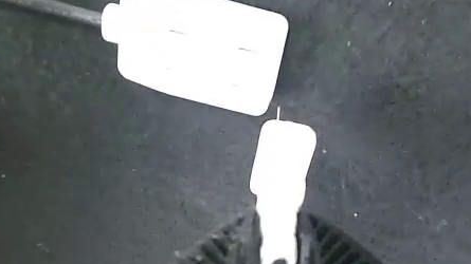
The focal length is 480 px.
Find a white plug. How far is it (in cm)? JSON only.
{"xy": [191, 45], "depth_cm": 14.5}
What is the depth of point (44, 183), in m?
0.20
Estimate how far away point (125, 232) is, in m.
0.21
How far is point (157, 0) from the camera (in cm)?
14.4
